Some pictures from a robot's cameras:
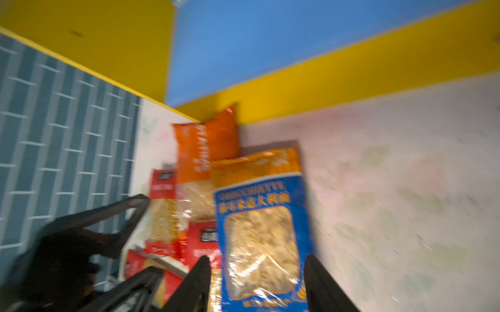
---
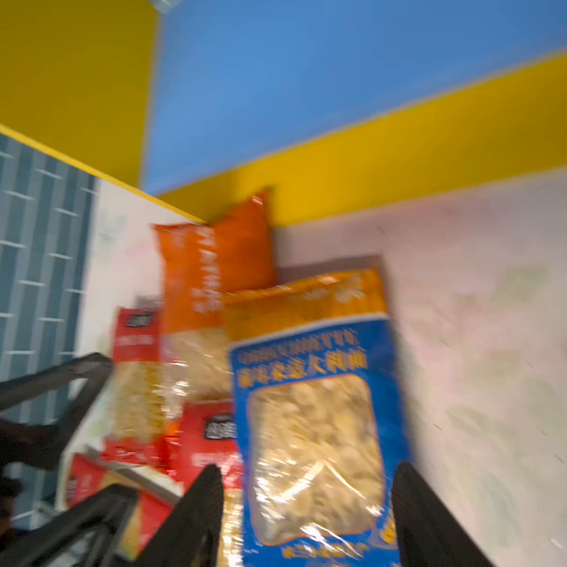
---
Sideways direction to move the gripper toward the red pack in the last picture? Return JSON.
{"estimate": "left"}
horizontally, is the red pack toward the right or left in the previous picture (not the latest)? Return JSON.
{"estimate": "left"}
